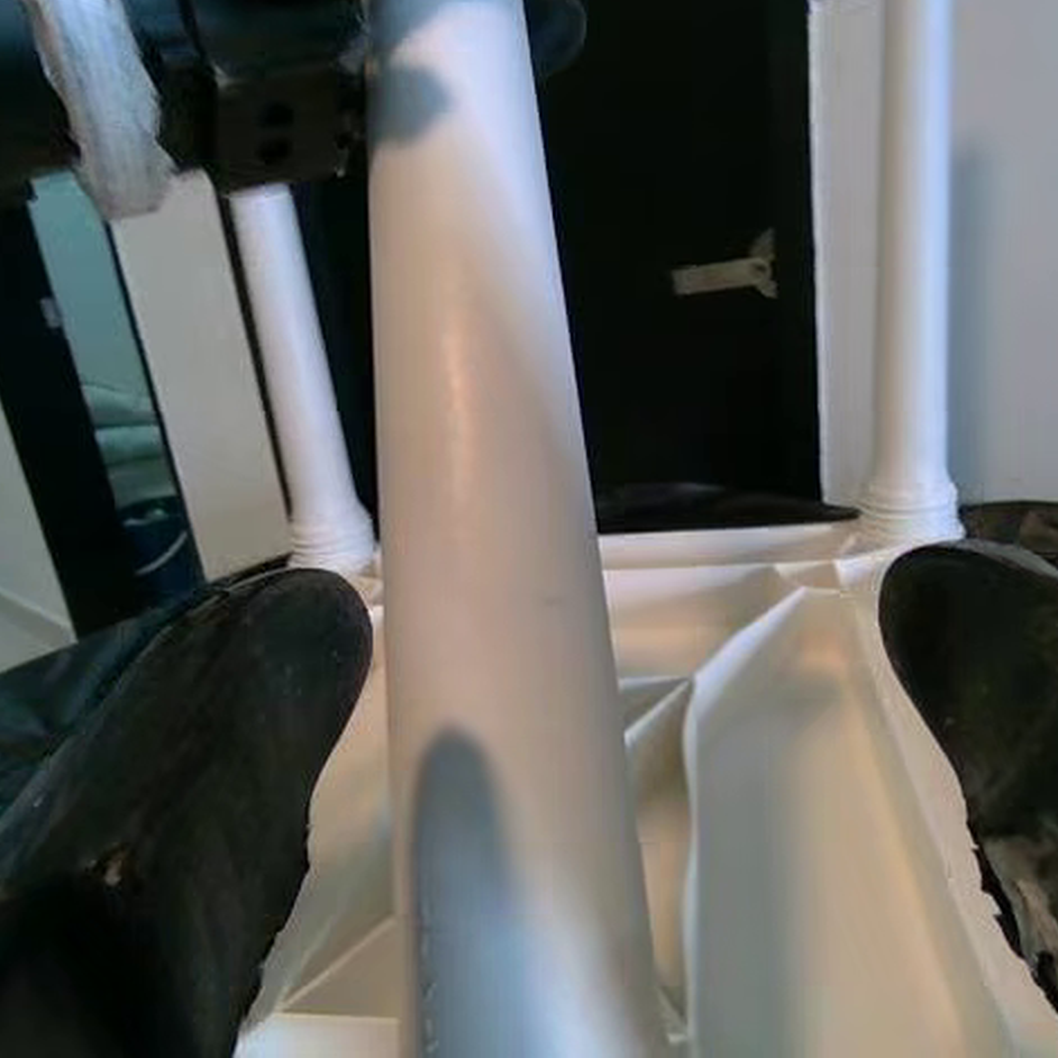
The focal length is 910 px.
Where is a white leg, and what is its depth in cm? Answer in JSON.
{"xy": [520, 872], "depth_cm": 11.9}
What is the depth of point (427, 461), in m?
0.16
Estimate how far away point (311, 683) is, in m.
0.09
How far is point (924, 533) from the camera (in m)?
0.47
